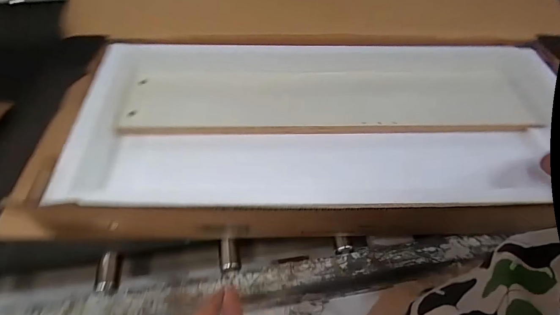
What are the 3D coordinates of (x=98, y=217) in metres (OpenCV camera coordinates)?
(-0.265, 0.087, 0.465)

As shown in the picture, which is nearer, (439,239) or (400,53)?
(439,239)

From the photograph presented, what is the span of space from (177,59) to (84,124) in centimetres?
23.0

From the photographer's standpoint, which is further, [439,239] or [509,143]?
[509,143]

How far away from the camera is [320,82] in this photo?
717 millimetres

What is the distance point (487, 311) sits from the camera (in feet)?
0.698

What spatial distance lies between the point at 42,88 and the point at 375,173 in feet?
2.666

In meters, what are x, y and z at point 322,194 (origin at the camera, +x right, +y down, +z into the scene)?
(0.089, 0.077, 0.670)

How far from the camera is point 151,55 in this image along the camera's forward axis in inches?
27.41

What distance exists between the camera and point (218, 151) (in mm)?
645

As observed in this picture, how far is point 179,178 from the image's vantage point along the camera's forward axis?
645 mm

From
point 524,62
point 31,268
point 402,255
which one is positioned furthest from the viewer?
point 524,62

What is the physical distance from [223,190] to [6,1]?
0.977 metres

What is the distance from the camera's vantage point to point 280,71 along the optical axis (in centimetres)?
70.9

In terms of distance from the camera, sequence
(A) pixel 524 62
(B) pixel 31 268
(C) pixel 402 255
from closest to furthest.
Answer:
1. (C) pixel 402 255
2. (B) pixel 31 268
3. (A) pixel 524 62

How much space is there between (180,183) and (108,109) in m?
0.212

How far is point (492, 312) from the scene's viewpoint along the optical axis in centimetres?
20.5

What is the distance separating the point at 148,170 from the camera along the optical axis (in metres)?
0.636

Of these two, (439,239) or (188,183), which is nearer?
(439,239)

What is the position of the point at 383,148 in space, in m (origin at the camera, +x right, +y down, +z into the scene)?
(0.215, -0.018, 0.659)

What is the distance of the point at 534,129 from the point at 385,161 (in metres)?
0.308

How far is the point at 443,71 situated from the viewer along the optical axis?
0.720 meters

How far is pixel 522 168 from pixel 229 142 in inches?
22.57
